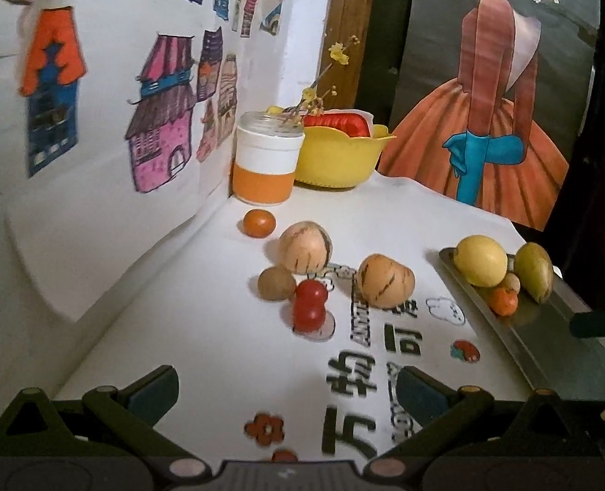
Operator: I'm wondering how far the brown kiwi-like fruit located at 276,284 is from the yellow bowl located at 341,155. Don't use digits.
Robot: Twenty-seven centimetres.
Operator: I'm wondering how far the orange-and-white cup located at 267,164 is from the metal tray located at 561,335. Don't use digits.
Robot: Thirty-nine centimetres.
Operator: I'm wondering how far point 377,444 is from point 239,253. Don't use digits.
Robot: Twenty-one centimetres.
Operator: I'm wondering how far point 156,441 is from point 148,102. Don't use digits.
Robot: Twenty centimetres.
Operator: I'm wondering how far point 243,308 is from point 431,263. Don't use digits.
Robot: Twenty-three centimetres.
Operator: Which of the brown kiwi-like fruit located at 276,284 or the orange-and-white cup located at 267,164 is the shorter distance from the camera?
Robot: The brown kiwi-like fruit.
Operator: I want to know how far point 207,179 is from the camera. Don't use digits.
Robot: Thirty-two centimetres.
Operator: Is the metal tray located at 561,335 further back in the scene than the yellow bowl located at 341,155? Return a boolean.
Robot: False
